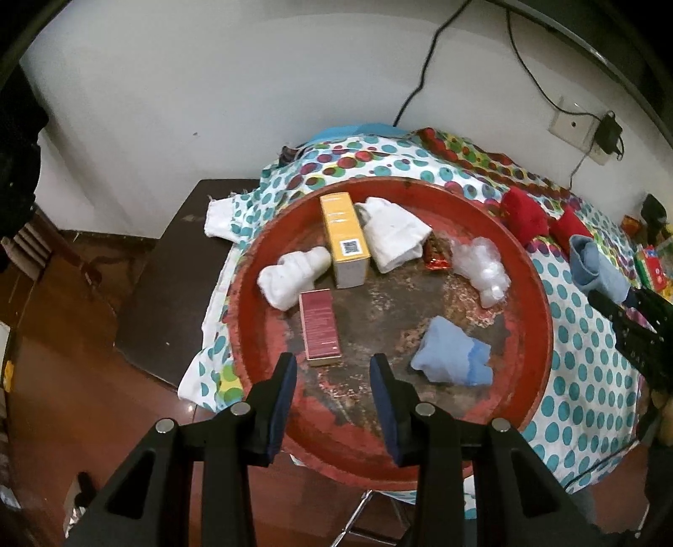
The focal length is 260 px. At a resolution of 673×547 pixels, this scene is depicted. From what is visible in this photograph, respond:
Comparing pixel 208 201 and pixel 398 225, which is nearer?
pixel 398 225

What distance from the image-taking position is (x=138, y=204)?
0.755 metres

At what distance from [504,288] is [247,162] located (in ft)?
1.876

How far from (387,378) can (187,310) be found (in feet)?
1.402

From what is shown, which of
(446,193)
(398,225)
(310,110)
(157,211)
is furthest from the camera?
(157,211)

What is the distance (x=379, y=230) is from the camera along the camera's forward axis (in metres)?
0.248

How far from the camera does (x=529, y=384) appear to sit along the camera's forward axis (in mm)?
185

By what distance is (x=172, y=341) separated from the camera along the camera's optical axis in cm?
38.8

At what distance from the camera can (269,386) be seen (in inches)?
3.59

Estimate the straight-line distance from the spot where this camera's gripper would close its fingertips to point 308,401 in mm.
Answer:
104

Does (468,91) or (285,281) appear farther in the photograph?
(468,91)

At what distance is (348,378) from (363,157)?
292 millimetres

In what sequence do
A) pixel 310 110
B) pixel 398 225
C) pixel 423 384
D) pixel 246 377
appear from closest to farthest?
1. pixel 246 377
2. pixel 423 384
3. pixel 398 225
4. pixel 310 110

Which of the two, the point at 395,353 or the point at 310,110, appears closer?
the point at 395,353

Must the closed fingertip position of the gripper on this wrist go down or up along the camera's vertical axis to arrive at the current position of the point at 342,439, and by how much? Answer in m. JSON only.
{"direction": "down", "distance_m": 0.092}

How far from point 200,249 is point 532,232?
0.571 m

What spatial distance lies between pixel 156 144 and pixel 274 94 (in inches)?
15.58

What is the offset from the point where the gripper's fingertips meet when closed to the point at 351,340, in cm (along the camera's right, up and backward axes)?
(1.9, -1.2, -10.7)

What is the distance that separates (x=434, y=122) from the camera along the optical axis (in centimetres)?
35.8

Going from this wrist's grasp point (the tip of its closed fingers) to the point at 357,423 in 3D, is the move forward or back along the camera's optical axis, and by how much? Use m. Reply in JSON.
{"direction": "forward", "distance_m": 0.071}

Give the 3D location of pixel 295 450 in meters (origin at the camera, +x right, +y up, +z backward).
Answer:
(-0.026, -0.115, -0.159)

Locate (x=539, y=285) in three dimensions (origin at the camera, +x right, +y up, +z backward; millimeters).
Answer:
(229, 6, -216)

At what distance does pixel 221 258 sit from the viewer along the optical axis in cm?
46.5

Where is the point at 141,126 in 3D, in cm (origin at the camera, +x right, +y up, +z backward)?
(-50.7, 43.7, -43.9)

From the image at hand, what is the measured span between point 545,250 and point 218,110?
2.149 feet

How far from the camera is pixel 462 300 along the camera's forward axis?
25.3cm

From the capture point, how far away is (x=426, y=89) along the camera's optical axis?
1.009 feet
